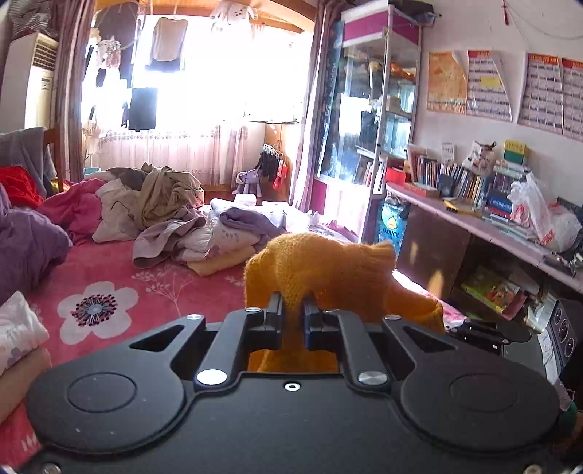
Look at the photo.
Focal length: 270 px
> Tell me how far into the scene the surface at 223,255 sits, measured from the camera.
71.5 centimeters
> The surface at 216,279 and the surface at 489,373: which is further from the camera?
the surface at 216,279
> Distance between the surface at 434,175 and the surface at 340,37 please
139.5 centimeters
